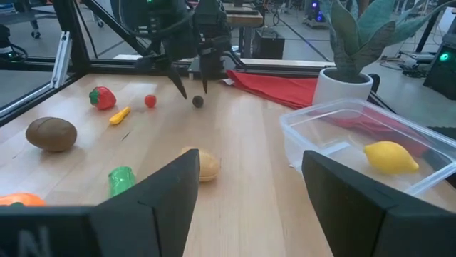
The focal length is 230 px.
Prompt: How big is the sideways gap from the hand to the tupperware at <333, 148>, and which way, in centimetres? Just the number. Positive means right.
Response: 16.3

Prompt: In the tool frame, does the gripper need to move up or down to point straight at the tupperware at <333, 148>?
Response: down

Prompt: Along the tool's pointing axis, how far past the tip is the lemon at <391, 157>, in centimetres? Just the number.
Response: 17.5

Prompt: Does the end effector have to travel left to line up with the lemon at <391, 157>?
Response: No.

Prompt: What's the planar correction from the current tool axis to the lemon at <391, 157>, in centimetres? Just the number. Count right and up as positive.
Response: [20.8, -9.0]

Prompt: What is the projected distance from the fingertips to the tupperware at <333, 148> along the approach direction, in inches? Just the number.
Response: 9.5

